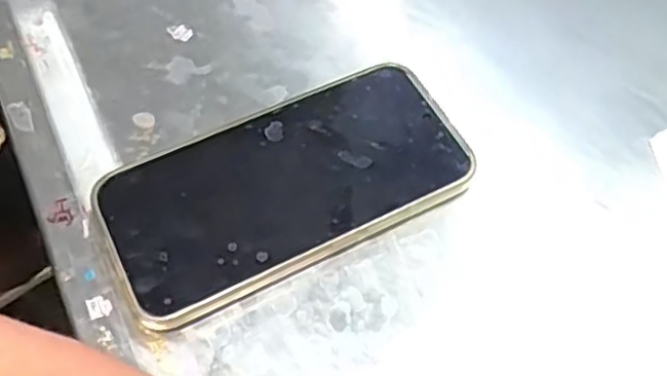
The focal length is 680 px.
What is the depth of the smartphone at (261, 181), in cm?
29.9
